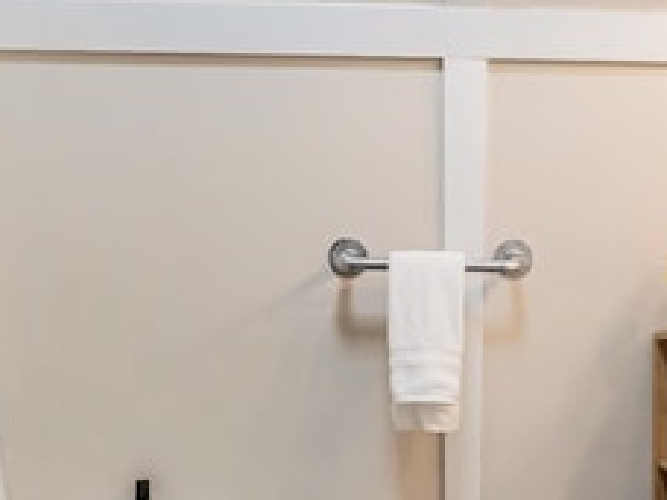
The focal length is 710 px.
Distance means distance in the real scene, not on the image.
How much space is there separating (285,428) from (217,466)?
0.55ft

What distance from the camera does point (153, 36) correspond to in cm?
167

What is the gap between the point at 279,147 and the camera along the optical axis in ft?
5.41

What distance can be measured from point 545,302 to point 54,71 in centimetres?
110

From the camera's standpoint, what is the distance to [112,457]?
1.72 metres

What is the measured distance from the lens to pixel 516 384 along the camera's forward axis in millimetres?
1515

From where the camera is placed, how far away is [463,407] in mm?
1526

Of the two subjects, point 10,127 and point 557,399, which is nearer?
point 557,399

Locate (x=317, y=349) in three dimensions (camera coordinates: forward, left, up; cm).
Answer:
(163, 2, -23)

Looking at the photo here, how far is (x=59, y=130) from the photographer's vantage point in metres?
1.74

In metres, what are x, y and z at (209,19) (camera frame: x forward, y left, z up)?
(1.65, 0.21, 0.44)

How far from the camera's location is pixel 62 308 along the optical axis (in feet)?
5.72

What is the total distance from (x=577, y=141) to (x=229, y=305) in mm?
832

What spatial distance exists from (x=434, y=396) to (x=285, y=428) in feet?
1.29

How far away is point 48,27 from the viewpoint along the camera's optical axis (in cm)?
171

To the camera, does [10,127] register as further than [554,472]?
Yes

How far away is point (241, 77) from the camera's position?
65.3 inches

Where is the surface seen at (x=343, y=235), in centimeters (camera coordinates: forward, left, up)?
(161, -4, 2)

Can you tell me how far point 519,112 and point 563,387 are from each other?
23.8 inches

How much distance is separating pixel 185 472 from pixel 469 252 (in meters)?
0.79

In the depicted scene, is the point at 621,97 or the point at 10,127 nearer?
the point at 621,97
